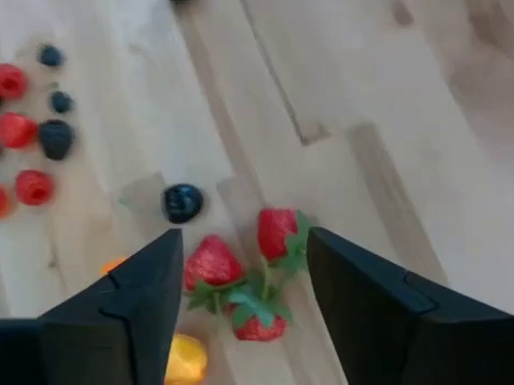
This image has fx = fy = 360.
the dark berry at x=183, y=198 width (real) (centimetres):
2
